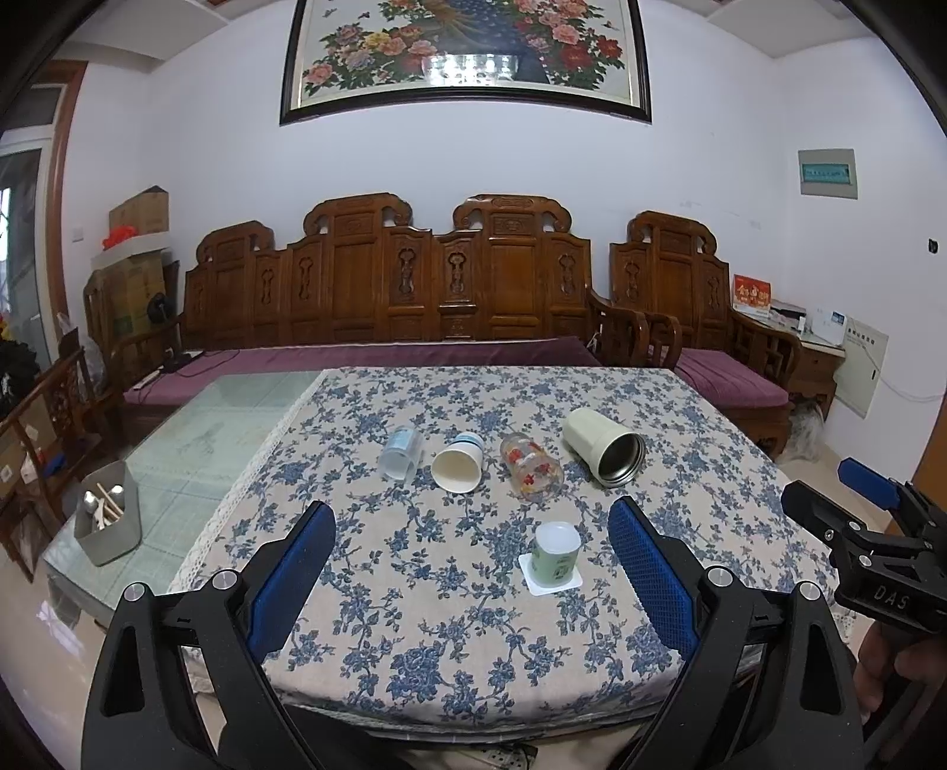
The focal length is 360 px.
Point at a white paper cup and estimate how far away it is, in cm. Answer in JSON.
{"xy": [458, 466], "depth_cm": 50.4}
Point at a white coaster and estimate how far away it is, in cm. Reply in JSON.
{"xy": [534, 586], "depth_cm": 36.6}
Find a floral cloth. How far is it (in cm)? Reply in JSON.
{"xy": [422, 635], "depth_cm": 30.9}
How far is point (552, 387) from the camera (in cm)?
84.5
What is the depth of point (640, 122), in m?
1.256
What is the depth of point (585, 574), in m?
0.377
